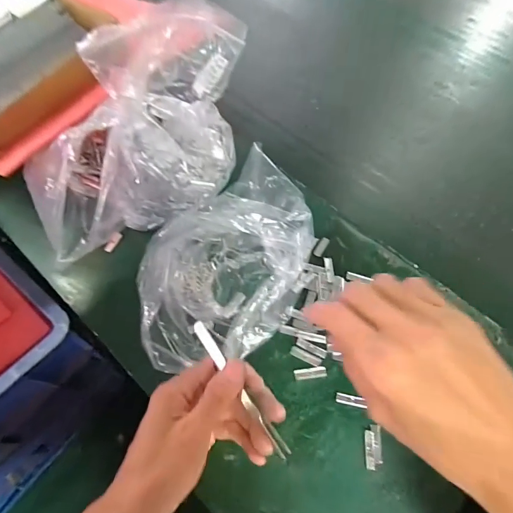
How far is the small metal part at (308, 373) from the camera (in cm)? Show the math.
Opposite edges: (293, 375), (326, 371)
Real size ≈ 3.2 cm
Size in pixels = √((326 - 293)² + (375 - 371)²) = 33 px
Focal length ≈ 370 px
Distance from the camera = focal length · real size / size in pixels = 370 · 3.2 / 33 = 35.9 cm
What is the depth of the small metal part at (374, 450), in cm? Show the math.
Opposite edges: (371, 424), (374, 470)
Real size ≈ 4.1 cm
Size in pixels = √((374 - 371)² + (470 - 424)²) = 46 px
Distance from the camera = focal length · real size / size in pixels = 370 · 4.1 / 46 = 33.0 cm
